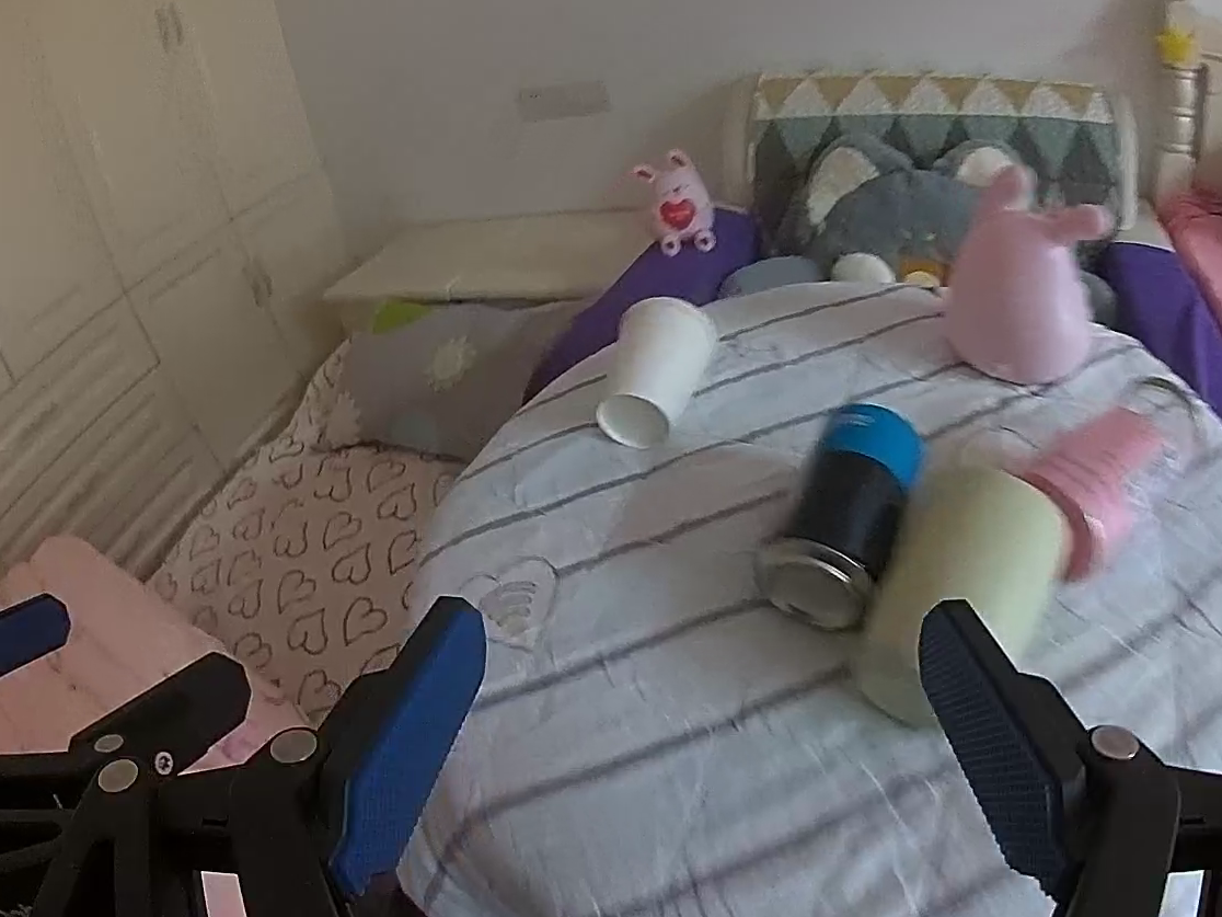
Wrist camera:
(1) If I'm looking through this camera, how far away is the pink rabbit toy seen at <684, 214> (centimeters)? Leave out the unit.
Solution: 104.3
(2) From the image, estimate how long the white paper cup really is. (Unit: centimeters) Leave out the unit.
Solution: 11.0
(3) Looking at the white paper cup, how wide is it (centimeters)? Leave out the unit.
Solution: 6.0
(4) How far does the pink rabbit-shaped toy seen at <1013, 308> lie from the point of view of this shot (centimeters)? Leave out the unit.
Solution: 42.6
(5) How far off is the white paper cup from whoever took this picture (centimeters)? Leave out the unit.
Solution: 45.9
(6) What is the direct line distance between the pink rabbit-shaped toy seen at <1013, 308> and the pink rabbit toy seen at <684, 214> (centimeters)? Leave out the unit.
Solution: 71.3
